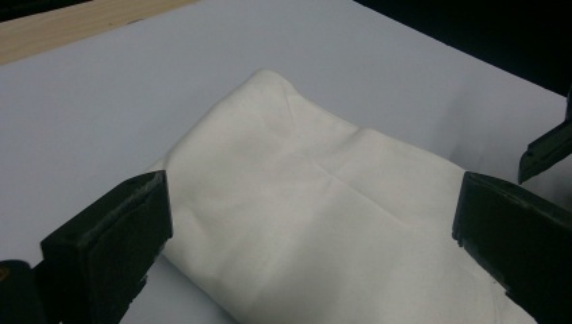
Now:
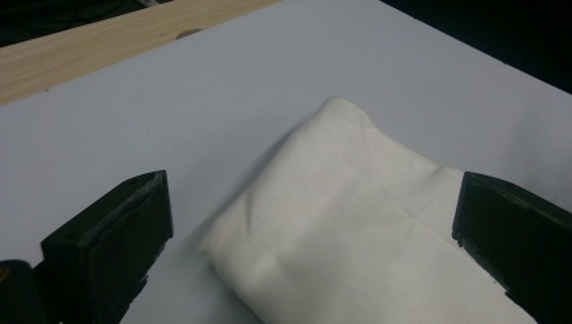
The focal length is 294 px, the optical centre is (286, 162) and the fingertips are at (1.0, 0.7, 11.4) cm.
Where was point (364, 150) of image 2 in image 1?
[287, 115]
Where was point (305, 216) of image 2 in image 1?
[224, 174]
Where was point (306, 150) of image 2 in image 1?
[229, 116]
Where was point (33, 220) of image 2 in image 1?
out of view
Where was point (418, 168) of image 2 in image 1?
[339, 130]
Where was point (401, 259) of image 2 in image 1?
[317, 211]
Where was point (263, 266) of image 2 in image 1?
[182, 220]
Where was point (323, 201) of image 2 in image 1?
[243, 161]
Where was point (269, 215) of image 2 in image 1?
[185, 172]
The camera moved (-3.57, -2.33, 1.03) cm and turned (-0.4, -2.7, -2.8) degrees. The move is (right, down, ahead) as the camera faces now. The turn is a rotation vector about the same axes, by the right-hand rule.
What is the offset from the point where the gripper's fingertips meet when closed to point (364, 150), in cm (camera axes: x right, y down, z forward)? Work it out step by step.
In image 1: (287, 115)
Lens distortion: small
Corrected for the turn = (287, 115) rotated by (0.4, 2.7, 2.8) degrees = (303, 113)
Disparity in x = 303 - 364 = -61 px
Pixels from centre = 303 - 286 = 17 px
Depth = (focal length · move right - pixels from centre · move ahead) / disparity = (294 · (-3.57) - 17 · 1.03) / (-61) = (-1049.58 - 17.51) / (-61) = -1067.09 / (-61) = 17.5 cm
Right of the camera = (x - centre x) · depth / focal length = (364 - 286) · 17.5 / 294 = 4.6 cm
Down from the camera = (y - centre y) · depth / focal length = (150 - 162) · 17.5 / 294 = -0.7 cm
From the fingertips = (right, down, depth) - fingertips = (4.6, -0.7, 17.5) - (1.0, 0.7, 11.4) = (3.6, -1.4, 6.1) cm
Is that point where the fingertips would close? no
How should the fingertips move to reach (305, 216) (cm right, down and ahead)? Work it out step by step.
In image 1: (224, 174)
Lens distortion: small
Corrected for the turn = (224, 174) rotated by (0.4, 2.7, 2.8) degrees = (238, 169)
Disparity in x = 238 - 305 = -67 px
Pixels from centre = 238 - 286 = -48 px
Depth = (focal length · move right - pixels from centre · move ahead) / disparity = (294 · (-3.57) - (-48) · 1.03) / (-67) = (-1049.58 - (-49.44)) / (-67) = -1000.14 / (-67) = 14.9 cm
Right of the camera = (x - centre x) · depth / focal length = (305 - 286) · 14.9 / 294 = 1.0 cm
Down from the camera = (y - centre y) · depth / focal length = (216 - 162) · 14.9 / 294 = 2.7 cm
From the fingertips = (right, down, depth) - fingertips = (1.0, 2.7, 14.9) - (1.0, 0.7, 11.4) = (0.0, 2.0, 3.5) cm
Is that point where the fingertips would close? no
